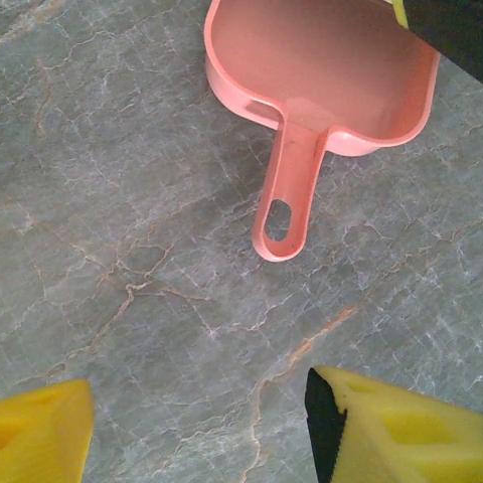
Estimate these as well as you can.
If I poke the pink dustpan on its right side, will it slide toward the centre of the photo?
yes

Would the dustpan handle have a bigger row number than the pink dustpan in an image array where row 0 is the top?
yes

